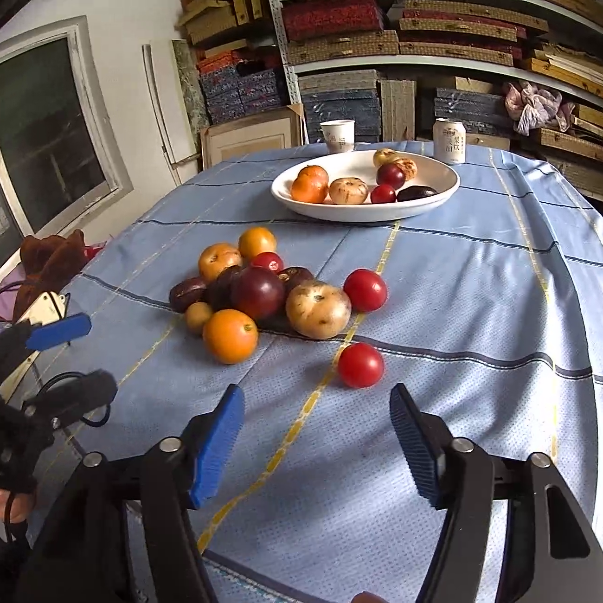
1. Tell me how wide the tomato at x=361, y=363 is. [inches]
Around 1.0 inches across.
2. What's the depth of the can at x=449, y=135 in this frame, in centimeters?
It's 41.0 centimeters away.
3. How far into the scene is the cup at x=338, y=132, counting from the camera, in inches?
It's 19.2 inches away.
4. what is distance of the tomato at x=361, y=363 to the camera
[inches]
About 6.2 inches.
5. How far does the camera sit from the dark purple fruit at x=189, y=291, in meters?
0.216 meters from the camera.
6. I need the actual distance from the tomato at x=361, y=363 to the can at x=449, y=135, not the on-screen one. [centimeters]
I'd say 49.1 centimeters.
